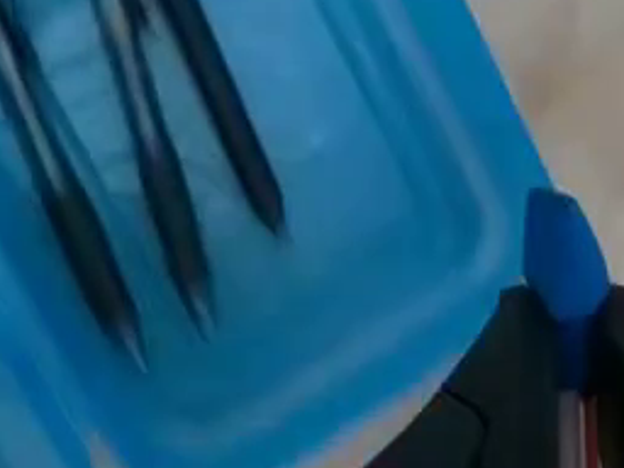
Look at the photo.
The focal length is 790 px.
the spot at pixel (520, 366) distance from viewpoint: 7.9 cm
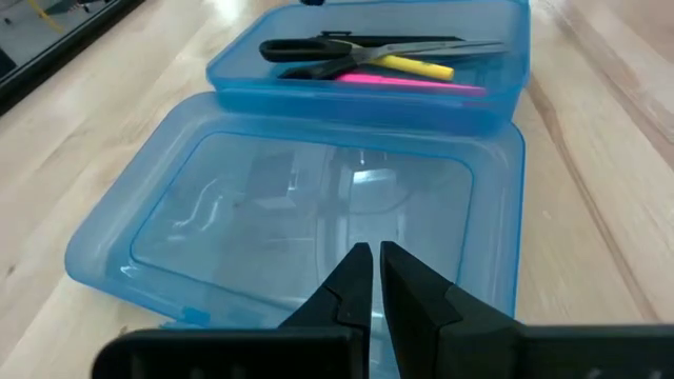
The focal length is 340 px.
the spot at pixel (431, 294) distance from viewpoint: 7.1 cm
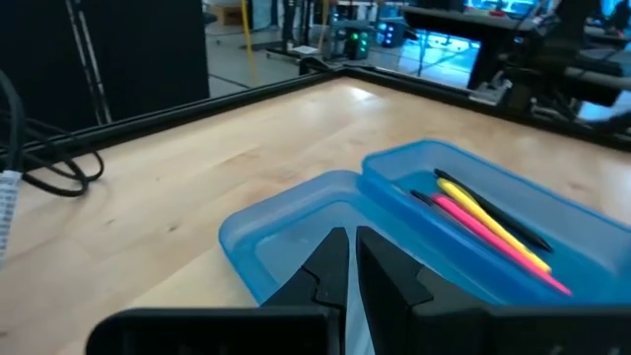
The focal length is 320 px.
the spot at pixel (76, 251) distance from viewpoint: 23.4 cm
